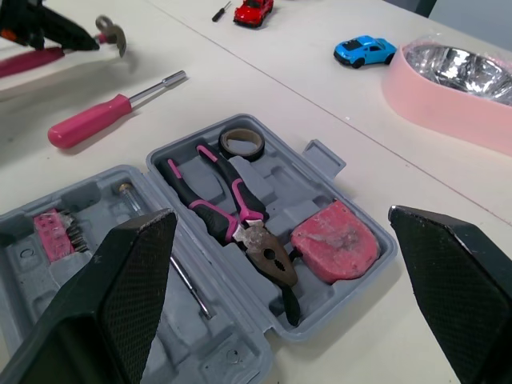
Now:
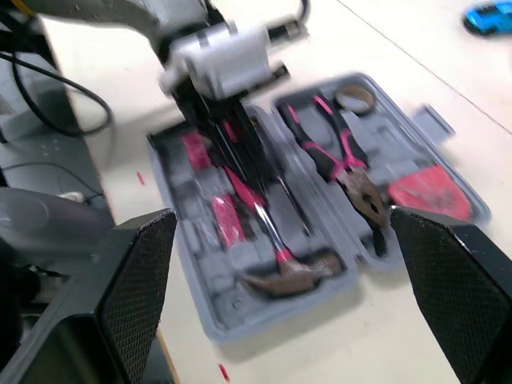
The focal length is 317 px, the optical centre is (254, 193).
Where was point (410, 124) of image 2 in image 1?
[302, 161]
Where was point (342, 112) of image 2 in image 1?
[229, 158]
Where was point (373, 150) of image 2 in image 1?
[268, 195]
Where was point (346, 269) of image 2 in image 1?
[257, 352]
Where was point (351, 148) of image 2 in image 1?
[244, 198]
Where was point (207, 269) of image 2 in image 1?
out of view
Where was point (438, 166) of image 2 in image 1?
[337, 201]
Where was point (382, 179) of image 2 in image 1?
[283, 227]
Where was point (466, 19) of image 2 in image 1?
[336, 52]
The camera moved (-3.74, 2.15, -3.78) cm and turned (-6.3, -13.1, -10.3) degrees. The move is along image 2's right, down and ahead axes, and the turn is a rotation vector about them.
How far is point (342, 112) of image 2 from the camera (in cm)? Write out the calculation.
Same point in image 1: (229, 158)
Lens distortion: small
Without the rotation = (229, 158) rotated by (6.3, 13.1, 10.3) degrees = (312, 124)
Shift in x = 312 - 342 = -30 px
Pixels from centre = 312 - 254 = 58 px
Depth = (focal length * move right - pixels from centre * move ahead) / shift = (317 * (-3.74) - 58 * (-3.78)) / (-30) = (-1185.58 - (-219.24)) / (-30) = -966.34 / (-30) = 32.2 cm
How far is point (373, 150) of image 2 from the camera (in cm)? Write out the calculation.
Same point in image 1: (268, 195)
Lens distortion: small
Without the rotation = (268, 195) rotated by (6.3, 13.1, 10.3) degrees = (345, 169)
Shift in x = 345 - 373 = -28 px
Pixels from centre = 345 - 254 = 91 px
Depth = (focal length * move right - pixels from centre * move ahead) / shift = (317 * (-3.74) - 91 * (-3.78)) / (-28) = (-1185.58 - (-343.98)) / (-28) = -841.6 / (-28) = 30.1 cm
